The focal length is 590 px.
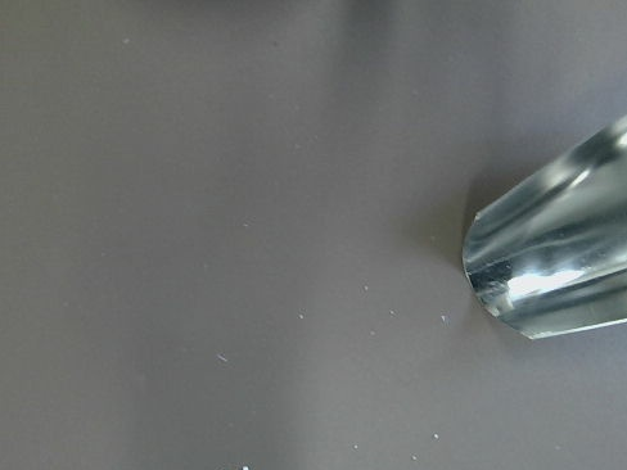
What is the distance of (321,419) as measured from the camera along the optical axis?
0.312 metres

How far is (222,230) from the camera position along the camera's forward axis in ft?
1.033

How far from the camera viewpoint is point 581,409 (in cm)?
30.4

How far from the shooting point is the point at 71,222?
1.048 ft

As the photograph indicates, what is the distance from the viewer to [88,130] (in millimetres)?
319

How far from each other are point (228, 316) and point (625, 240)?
0.666 feet

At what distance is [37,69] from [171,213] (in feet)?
0.336

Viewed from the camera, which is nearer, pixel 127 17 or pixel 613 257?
pixel 613 257

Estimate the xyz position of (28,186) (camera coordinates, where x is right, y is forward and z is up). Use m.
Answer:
(-0.148, 0.321, 0.025)

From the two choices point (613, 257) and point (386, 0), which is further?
point (386, 0)

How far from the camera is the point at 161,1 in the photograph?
31.7cm

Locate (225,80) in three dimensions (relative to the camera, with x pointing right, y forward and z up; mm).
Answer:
(-46, 315, 81)

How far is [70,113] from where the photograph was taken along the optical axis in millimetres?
320

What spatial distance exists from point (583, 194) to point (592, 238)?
0.072ft

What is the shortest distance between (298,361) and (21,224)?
16.2 centimetres

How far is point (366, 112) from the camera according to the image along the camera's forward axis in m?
0.311

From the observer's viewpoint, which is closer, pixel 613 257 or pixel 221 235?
pixel 613 257

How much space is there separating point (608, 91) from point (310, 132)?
15.8 centimetres

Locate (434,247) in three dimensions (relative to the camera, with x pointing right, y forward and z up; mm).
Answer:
(64, 309, -6)

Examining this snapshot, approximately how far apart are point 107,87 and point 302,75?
0.102m

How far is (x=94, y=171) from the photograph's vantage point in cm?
31.9
